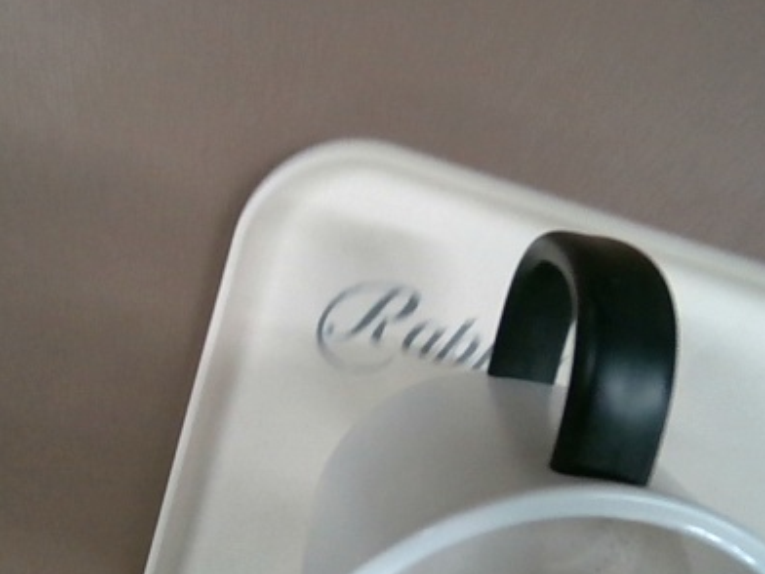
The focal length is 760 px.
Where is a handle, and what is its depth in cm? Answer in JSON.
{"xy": [598, 356], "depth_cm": 10.9}
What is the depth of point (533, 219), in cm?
21.3
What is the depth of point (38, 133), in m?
0.21
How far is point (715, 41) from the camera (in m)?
0.21
